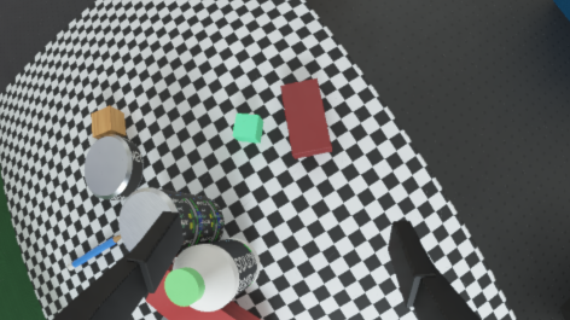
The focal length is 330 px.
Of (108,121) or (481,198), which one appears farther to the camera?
(481,198)

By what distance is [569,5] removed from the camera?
97.5cm

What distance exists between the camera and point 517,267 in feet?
3.062

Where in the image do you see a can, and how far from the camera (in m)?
(192,210), 0.296 m

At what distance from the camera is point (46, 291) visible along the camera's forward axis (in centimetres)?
40.5

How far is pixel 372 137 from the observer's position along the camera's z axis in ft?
1.205

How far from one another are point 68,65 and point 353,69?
472 mm

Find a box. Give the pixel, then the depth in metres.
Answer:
[306, 118], 0.355 metres

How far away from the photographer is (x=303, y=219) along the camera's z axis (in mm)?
364

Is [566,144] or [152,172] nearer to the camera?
[152,172]

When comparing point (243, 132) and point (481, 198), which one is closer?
point (243, 132)

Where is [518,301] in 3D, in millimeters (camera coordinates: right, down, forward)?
(850, 533, 909)

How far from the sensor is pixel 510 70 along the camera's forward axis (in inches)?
41.38

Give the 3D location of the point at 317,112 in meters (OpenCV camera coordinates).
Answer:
(0.035, -0.052, 0.354)

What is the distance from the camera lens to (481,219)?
98.9 cm

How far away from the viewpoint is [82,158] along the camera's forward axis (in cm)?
42.7

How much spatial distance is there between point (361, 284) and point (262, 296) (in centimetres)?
11.4

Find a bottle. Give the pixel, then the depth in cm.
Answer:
[211, 274], 25.5 cm

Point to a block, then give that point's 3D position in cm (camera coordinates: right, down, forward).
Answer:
(248, 128), at (-4.1, -3.5, 36.4)

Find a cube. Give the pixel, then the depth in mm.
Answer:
(108, 122), 389 mm

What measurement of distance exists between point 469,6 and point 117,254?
1.460m

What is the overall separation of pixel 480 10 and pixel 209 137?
130.9cm
